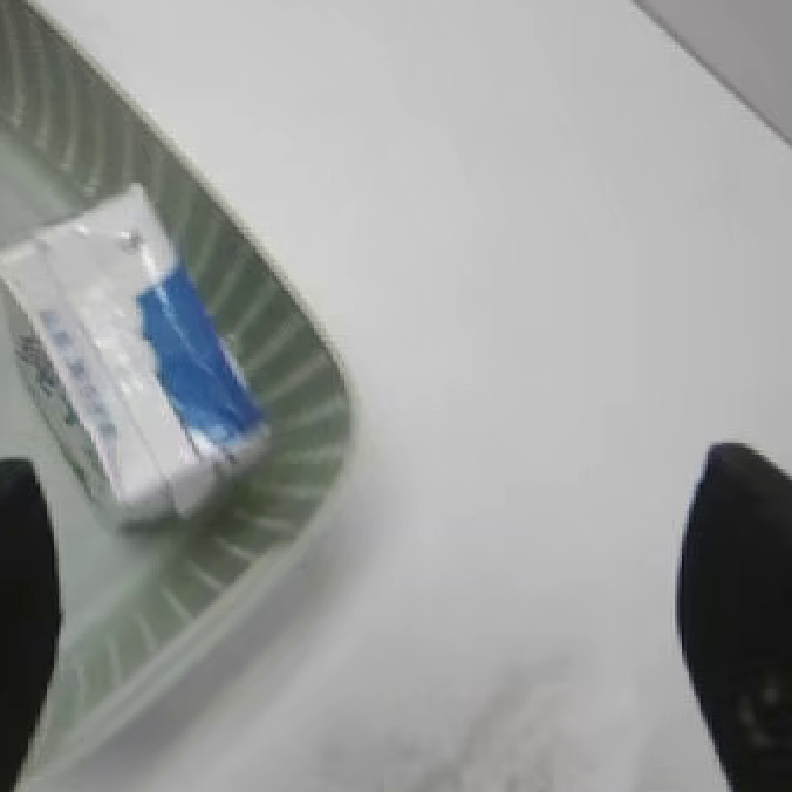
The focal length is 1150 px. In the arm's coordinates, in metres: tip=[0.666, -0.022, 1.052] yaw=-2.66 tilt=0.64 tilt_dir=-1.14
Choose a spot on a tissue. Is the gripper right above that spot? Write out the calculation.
Tissue: at (514, 786)
Where the gripper would land: (335, 551)
Gap right in the picture ≈ 0.056 m
Gap up in the picture ≈ -0.072 m
Picture right, in the arm's axes = (cos(yaw), sin(yaw)) = (cos(-2.66), sin(-2.66)) = (-0.886, -0.463)
Picture up, in the arm's axes = (-sin(yaw), cos(yaw)) = (0.463, -0.886)
Move = gap right × picture right + gap up × picture up = 0.056 × (-0.886, -0.463) + (-0.072) × (0.463, -0.886) = (-0.083, 0.038) m
New position = tip + move = (0.666, -0.022) + (-0.083, 0.038) = (0.583, 0.016) m
Distance to move = √((-0.083)² + 0.038²) = 0.091 m
Lined up (within 0.02 m)? 0.091 ≥ 0.02, so no
